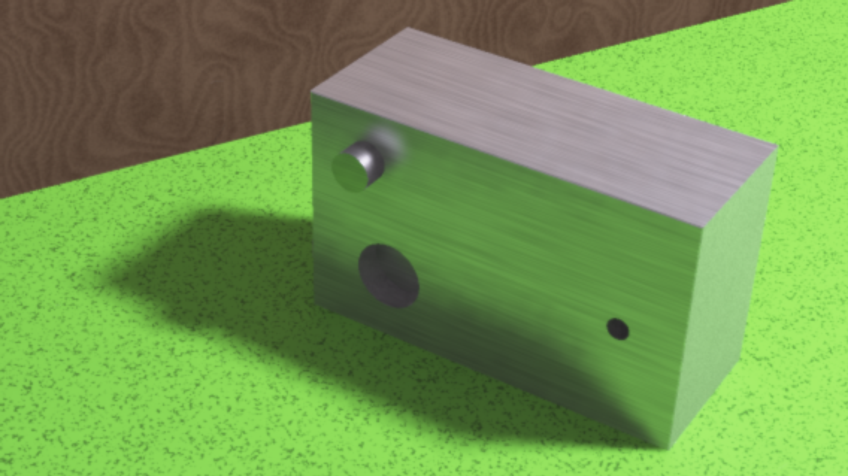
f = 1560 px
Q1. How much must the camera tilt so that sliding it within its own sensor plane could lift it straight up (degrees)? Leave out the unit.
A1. 34

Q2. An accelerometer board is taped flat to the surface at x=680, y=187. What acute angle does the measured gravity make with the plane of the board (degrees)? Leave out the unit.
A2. 90

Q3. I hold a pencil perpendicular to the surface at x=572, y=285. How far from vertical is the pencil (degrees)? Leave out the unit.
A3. 90

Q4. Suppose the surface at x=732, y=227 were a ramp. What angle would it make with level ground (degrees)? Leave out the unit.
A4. 90

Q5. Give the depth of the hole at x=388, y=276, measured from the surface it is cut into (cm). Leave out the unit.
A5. 1.3

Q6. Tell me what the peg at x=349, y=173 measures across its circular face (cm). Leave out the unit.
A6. 1.7

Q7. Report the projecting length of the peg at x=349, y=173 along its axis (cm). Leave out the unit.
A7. 1.2

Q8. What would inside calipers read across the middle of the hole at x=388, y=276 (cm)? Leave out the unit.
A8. 3.0

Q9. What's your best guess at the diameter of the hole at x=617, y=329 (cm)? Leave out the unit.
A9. 1.0

